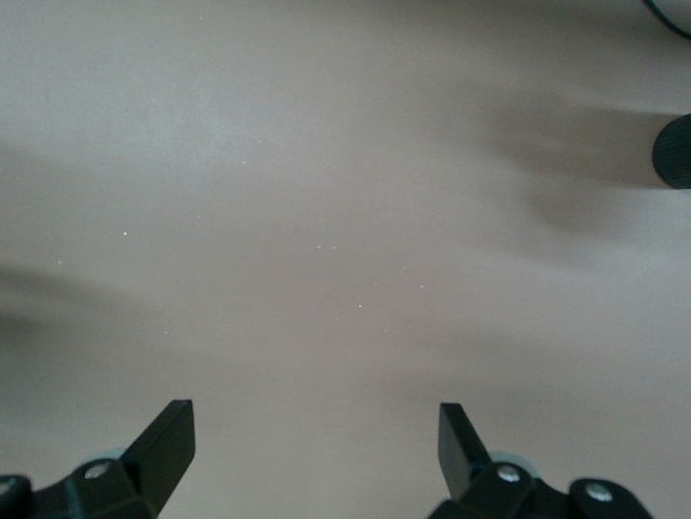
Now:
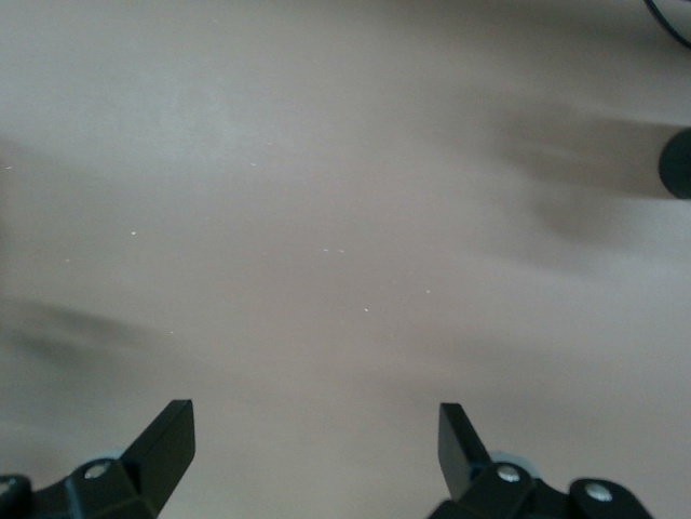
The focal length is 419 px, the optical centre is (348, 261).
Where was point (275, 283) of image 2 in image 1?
[269, 282]
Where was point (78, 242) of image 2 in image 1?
[69, 244]
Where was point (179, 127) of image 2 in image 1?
[168, 125]
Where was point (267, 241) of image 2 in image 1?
[259, 239]
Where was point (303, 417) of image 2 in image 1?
[300, 416]
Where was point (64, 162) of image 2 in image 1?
[52, 163]
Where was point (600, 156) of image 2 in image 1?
[594, 147]
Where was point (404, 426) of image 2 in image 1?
[401, 423]
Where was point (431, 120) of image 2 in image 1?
[422, 114]
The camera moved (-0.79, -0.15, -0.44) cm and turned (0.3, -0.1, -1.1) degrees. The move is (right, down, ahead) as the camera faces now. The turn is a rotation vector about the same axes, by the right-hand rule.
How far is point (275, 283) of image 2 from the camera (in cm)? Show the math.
Same point in image 1: (269, 282)
Lens distortion: small
Corrected for the turn = (269, 282) rotated by (-0.3, 0.1, 1.1) degrees = (269, 283)
Disparity in x = 269 − 275 = -6 px, too small to triangulate
Estimated depth ≈ 57.6 cm
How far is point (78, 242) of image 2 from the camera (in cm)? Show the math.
Same point in image 1: (69, 244)
Lens distortion: small
Corrected for the turn = (69, 244) rotated by (-0.3, 0.1, 1.1) degrees = (70, 241)
Disparity in x = 70 − 78 = -8 px, too small to triangulate
Estimated depth ≈ 57.3 cm
